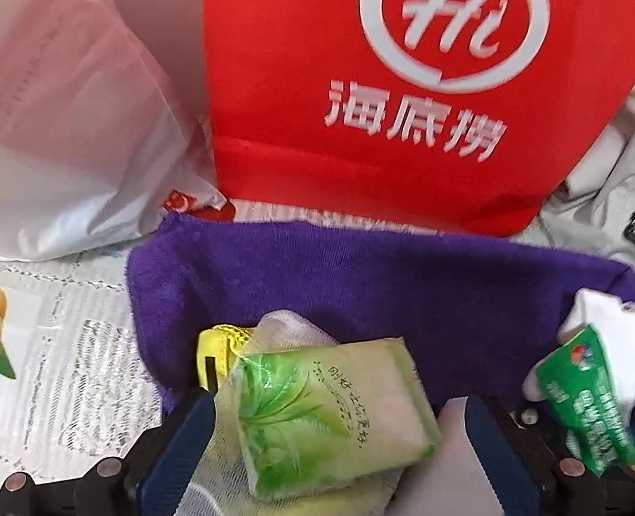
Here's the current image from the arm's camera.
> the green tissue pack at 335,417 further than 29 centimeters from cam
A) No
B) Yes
A) No
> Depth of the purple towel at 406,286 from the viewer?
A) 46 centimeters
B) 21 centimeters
B) 21 centimeters
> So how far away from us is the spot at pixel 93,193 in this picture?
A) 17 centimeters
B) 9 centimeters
A) 17 centimeters
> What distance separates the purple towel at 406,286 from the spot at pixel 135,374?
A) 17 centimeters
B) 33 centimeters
A) 17 centimeters
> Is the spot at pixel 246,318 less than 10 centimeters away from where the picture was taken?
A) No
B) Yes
A) No
